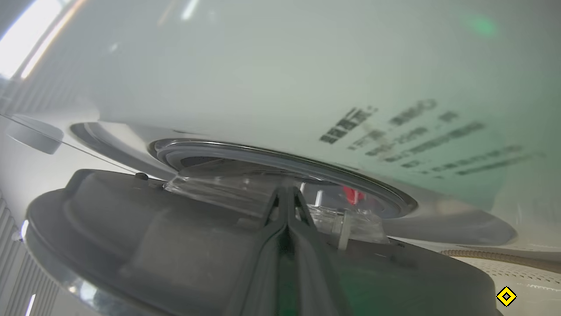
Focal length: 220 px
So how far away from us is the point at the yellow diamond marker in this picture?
About 34.1 cm.
